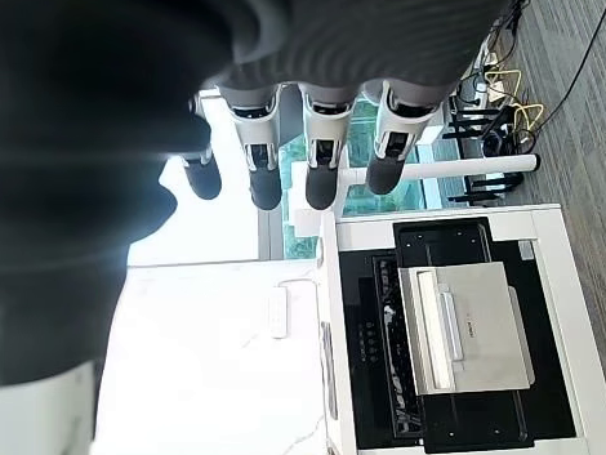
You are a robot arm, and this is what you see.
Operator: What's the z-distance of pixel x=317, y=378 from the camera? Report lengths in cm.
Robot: 142.2
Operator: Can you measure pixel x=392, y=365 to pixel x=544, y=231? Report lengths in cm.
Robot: 54.9
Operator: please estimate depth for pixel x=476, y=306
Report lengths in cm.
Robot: 85.2
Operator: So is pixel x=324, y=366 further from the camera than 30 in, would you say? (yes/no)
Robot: Yes.
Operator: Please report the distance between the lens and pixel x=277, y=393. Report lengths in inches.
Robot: 55.3
